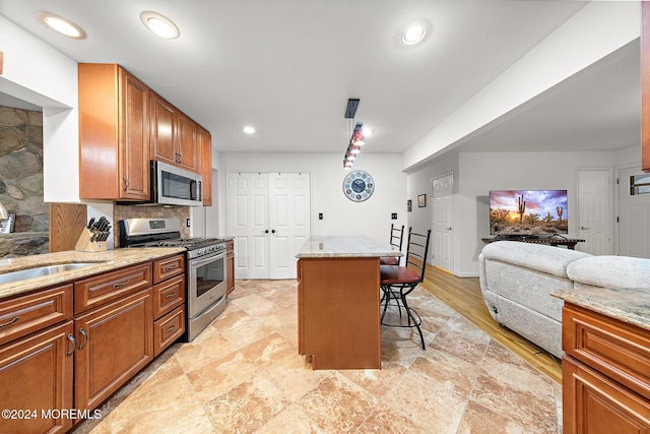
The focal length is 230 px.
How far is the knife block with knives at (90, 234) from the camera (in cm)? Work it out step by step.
Endpoints: (74, 248), (107, 248)
Actual size ≈ 27.7 cm
Apparent size = 107 - 74 = 33 px
Distance = focal length × actual size / apparent size = 230 × 27.7 / 33 = 193.1 cm
